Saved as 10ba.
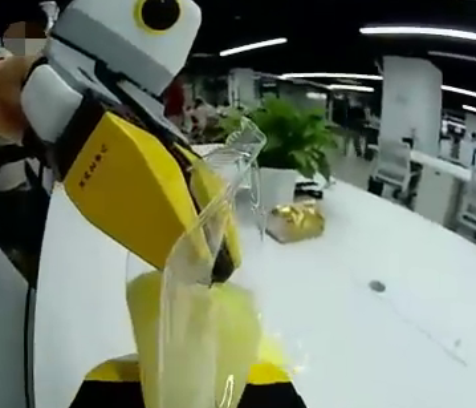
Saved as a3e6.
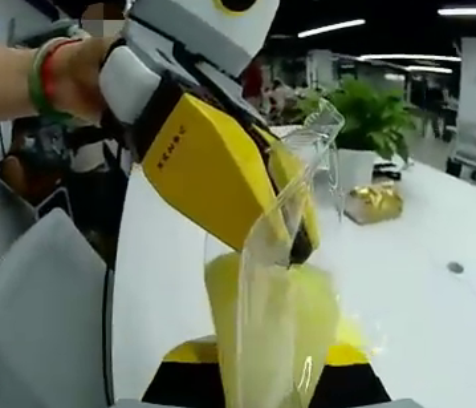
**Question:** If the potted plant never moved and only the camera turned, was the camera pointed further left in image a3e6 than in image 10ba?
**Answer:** Yes

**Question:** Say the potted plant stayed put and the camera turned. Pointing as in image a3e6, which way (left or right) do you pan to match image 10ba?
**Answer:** Right

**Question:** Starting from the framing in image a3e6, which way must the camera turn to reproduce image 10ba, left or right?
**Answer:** Right

